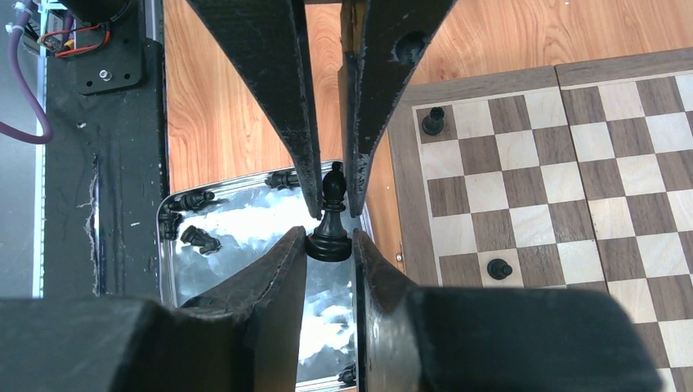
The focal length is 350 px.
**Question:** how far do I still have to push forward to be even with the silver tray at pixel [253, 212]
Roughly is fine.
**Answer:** 11 cm in the pointing direction.

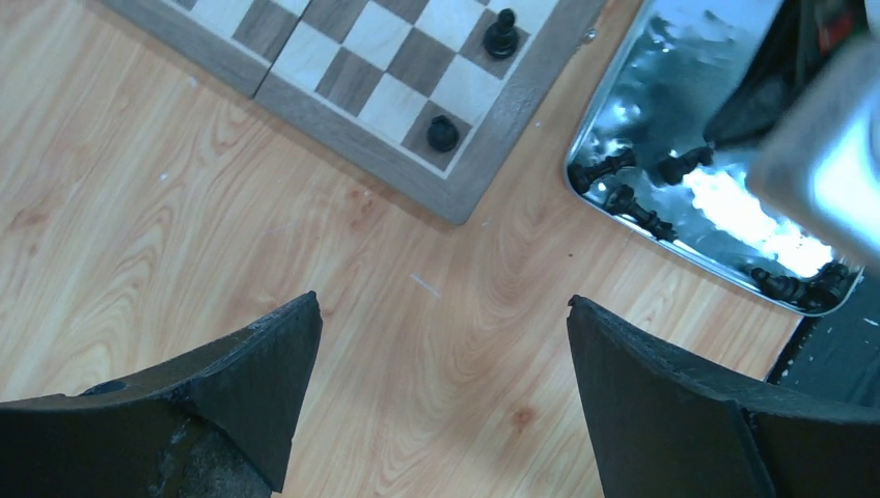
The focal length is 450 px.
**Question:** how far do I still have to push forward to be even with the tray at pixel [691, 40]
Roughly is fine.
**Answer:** 19 cm in the pointing direction.

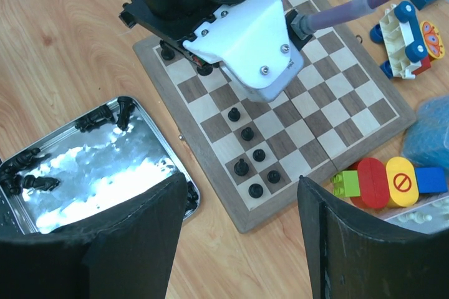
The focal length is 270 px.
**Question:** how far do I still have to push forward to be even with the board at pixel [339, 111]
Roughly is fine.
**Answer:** 19 cm in the pointing direction.

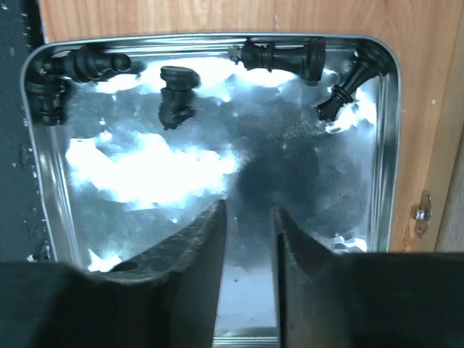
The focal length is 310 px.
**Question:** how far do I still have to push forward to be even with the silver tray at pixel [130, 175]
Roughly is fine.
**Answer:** 3 cm in the pointing direction.

